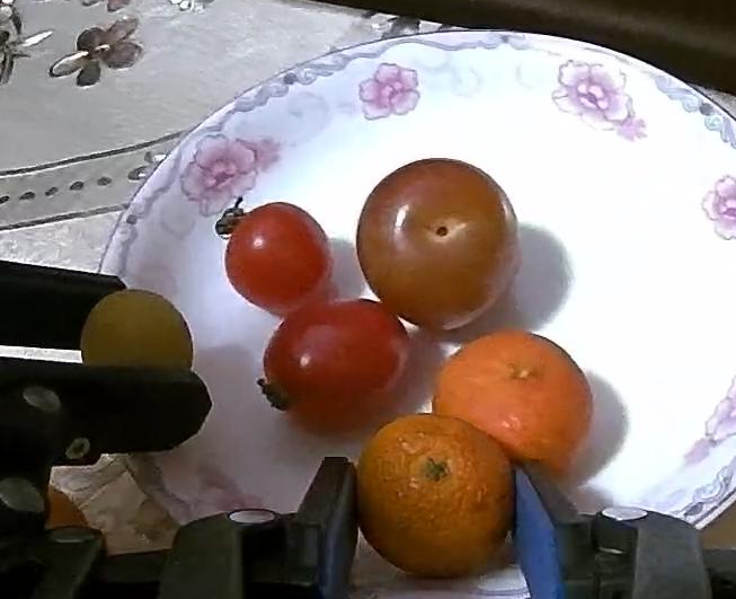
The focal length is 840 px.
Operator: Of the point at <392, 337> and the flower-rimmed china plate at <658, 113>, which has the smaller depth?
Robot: The point at <392, 337>
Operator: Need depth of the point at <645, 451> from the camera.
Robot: 183 millimetres
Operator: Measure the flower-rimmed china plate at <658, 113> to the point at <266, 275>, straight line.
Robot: 123 millimetres
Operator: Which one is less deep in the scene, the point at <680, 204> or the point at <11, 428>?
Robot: The point at <11, 428>
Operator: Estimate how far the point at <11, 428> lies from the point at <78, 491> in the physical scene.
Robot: 102 millimetres
